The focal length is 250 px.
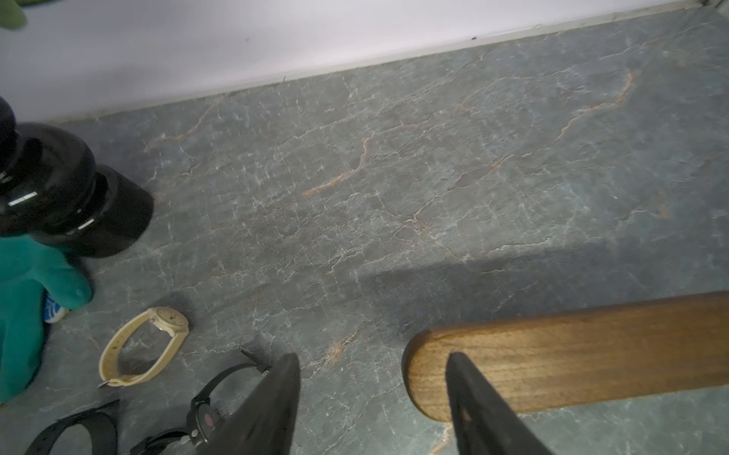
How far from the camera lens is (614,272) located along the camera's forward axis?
0.851ft

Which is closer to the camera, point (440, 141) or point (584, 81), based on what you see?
point (440, 141)

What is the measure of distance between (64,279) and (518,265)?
467 millimetres

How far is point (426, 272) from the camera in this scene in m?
0.27

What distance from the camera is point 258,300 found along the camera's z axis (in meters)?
0.26

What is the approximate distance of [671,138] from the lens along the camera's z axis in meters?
0.32

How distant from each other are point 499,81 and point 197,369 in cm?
49.5

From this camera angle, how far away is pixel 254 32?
1.183 feet

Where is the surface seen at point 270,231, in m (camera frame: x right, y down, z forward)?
(-0.112, 0.007, 0.294)

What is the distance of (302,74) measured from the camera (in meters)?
0.40

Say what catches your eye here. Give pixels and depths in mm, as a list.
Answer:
- black watch [204, 414]: 208 mm

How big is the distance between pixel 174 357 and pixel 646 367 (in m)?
0.37

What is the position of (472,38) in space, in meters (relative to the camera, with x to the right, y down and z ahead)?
(0.171, -0.283, 0.417)

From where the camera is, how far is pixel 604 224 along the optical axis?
0.918 feet

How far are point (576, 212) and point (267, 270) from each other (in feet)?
1.14

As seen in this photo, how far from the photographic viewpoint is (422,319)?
25.0cm

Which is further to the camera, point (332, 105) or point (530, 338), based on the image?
point (332, 105)

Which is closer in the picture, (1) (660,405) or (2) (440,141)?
(1) (660,405)
